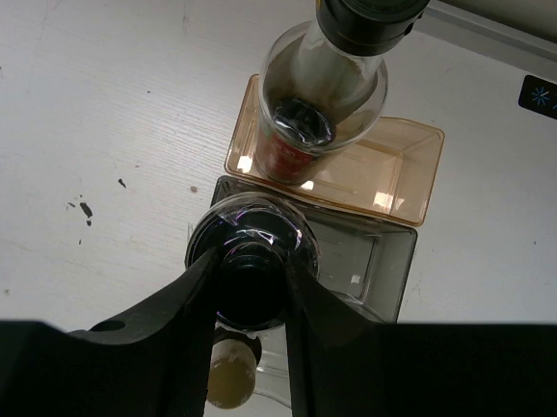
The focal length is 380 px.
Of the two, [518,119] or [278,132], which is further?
[518,119]

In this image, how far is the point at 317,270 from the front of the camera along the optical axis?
0.532 feet

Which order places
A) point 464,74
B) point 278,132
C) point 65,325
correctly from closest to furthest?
point 278,132
point 65,325
point 464,74

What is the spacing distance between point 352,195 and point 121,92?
0.234 meters

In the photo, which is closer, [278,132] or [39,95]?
[278,132]

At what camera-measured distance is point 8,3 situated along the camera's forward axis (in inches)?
13.36

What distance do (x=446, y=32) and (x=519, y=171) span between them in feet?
0.515

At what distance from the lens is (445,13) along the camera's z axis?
0.390m

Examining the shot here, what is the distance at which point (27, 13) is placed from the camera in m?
0.341

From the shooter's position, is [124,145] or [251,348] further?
[124,145]

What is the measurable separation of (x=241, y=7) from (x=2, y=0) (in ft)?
0.717

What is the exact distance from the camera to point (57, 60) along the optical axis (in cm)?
34.0

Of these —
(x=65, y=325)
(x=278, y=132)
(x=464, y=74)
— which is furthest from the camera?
(x=464, y=74)

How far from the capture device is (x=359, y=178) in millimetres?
360

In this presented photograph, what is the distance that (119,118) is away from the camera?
0.343 m

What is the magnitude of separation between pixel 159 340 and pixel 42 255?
0.327m

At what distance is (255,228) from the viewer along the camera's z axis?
151 mm

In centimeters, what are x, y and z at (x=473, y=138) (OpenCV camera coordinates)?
(19.1, -6.9, 37.4)

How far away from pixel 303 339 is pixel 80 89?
358 millimetres

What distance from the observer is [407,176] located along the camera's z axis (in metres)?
0.357

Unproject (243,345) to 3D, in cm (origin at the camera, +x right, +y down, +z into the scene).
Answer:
(-1.9, 7.4, 20.2)

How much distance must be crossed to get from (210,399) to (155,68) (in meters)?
0.289

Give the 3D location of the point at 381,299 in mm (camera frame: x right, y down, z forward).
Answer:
(89, 80, 329)
